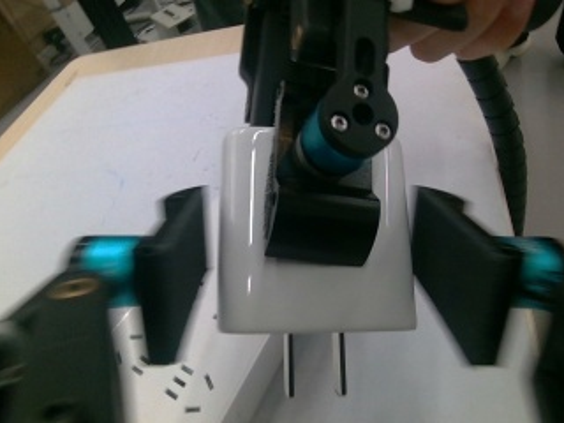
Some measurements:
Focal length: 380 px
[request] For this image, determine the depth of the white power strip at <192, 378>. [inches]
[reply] roughly 7.3 inches
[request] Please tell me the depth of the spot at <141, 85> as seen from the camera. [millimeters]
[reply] roughly 466 millimeters
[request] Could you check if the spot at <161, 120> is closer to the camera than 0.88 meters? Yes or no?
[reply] yes
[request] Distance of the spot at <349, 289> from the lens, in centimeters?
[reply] roughly 8.7 centimeters
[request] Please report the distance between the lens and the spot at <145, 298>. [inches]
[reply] roughly 2.9 inches
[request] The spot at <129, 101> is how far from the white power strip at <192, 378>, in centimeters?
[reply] roughly 36.4 centimeters
